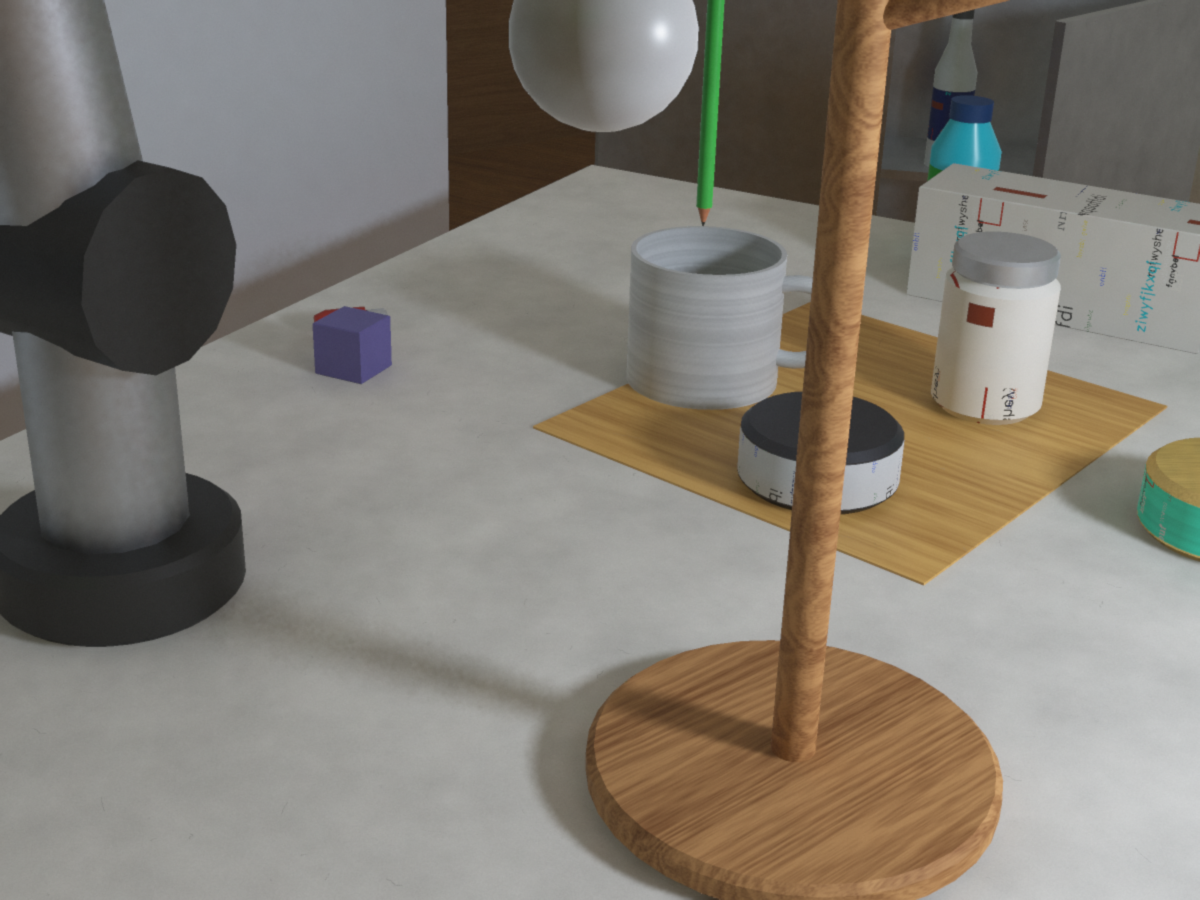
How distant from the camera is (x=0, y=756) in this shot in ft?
2.022

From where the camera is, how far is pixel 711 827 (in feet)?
1.863

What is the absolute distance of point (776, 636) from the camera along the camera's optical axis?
70.9 centimetres

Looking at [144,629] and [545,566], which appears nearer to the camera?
[144,629]

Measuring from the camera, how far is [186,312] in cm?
65.9

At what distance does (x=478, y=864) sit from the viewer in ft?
1.863

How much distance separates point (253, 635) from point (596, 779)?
188 mm

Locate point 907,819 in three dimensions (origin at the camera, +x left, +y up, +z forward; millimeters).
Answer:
(-111, -133, 575)

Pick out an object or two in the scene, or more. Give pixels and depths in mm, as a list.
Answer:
- block (352, 344): 937 mm
- can (779, 445): 803 mm

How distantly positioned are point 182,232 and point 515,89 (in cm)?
400.8

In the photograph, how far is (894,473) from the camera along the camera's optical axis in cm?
81.6

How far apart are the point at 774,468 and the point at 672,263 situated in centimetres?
21.2

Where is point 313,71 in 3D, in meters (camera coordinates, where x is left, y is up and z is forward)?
(0.229, 0.302, 1.273)

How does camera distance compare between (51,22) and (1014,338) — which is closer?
(51,22)

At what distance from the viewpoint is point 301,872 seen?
0.562 meters

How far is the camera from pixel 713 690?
0.645m

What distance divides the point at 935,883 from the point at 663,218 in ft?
2.547

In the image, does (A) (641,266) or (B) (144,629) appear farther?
(A) (641,266)
